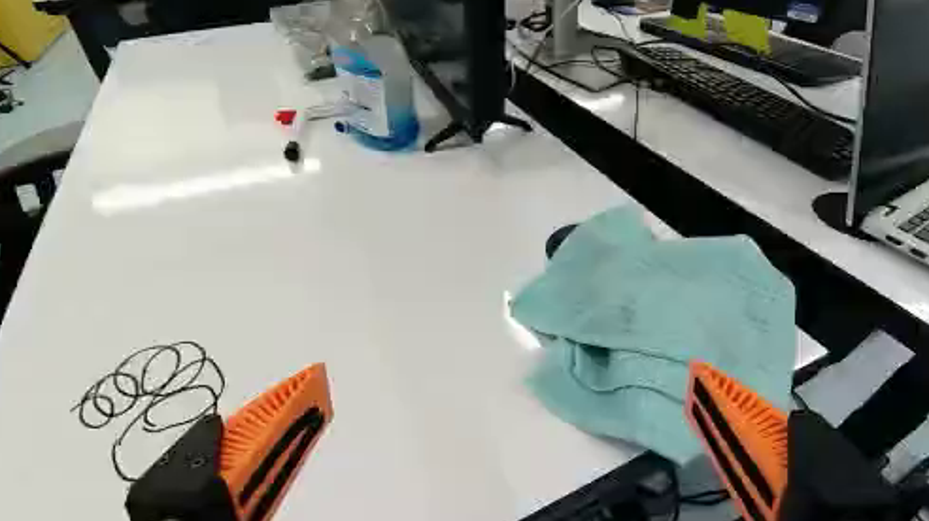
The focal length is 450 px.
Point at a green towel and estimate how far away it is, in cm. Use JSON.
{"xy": [667, 333], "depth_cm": 30.5}
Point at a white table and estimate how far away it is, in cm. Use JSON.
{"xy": [278, 276], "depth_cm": 41.5}
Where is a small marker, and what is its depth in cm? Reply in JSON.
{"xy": [293, 138], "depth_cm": 59.7}
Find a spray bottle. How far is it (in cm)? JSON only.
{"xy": [372, 67], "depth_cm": 52.2}
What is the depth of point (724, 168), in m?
0.551
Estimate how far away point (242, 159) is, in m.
0.574
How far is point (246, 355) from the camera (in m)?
0.348
